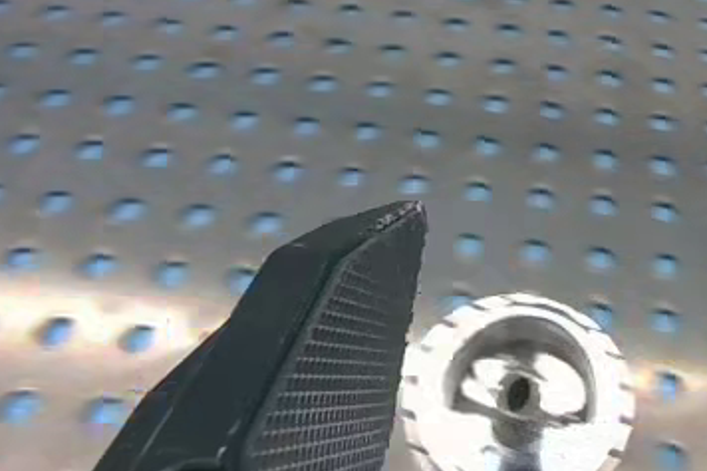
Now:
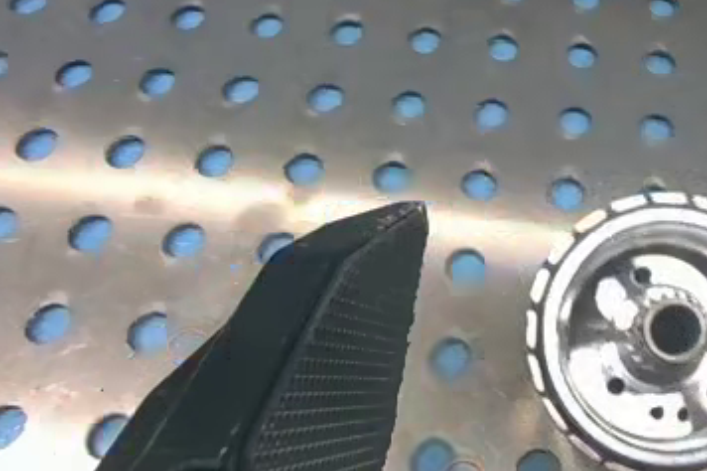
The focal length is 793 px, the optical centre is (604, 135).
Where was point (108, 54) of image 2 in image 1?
[85, 186]
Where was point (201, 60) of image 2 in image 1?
[164, 192]
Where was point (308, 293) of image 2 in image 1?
on the gripper
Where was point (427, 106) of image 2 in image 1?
hidden
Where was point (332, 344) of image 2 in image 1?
on the gripper
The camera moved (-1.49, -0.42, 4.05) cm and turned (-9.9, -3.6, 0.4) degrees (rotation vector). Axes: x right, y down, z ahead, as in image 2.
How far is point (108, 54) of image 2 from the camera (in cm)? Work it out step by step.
Match in image 1: (85, 186)
Lens distortion: small
Corrected for the turn = (85, 186) rotated by (9.9, 3.6, -0.4) degrees = (152, 53)
Parallax in x = 152 - 108 = 44 px
Pixels from centre = 152 - 604 = -452 px
Depth = (focal length · move right - pixels from centre · move ahead) / parallax = (793 · (-1.49) - (-452) · 4.05) / 44 = (-1181.57 - (-1830.6)) / 44 = 649.03 / 44 = 14.8 cm
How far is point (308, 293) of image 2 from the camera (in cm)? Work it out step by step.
Match in image 1: it moves with the camera, so can't triangulate
Estimated depth ≈ 7.1 cm
